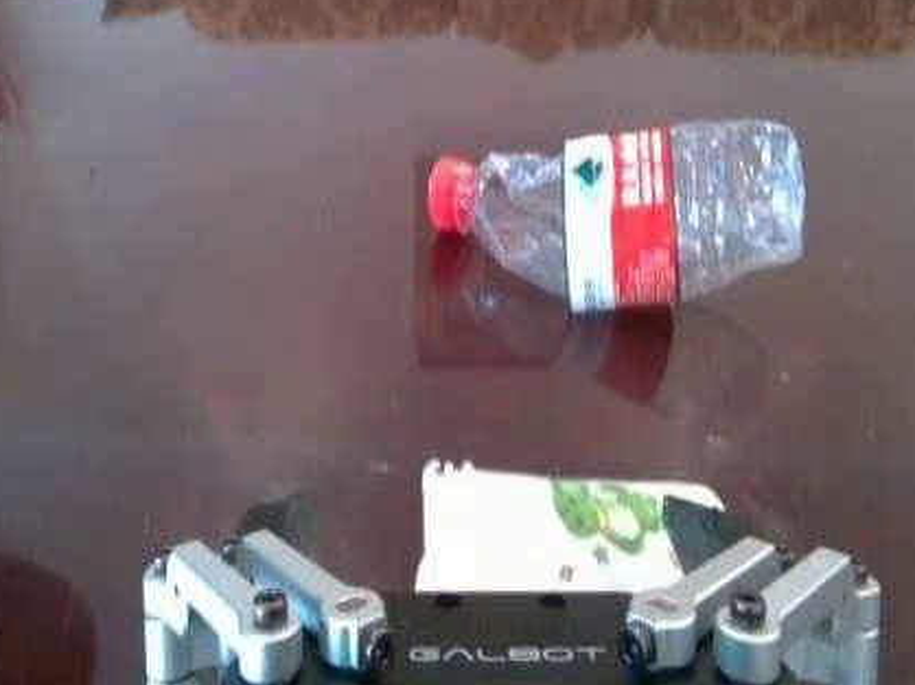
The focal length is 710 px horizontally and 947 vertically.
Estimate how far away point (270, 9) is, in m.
0.719
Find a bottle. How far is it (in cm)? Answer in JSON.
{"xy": [642, 217], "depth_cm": 37.4}
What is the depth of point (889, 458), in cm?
32.6
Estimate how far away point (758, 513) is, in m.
0.303
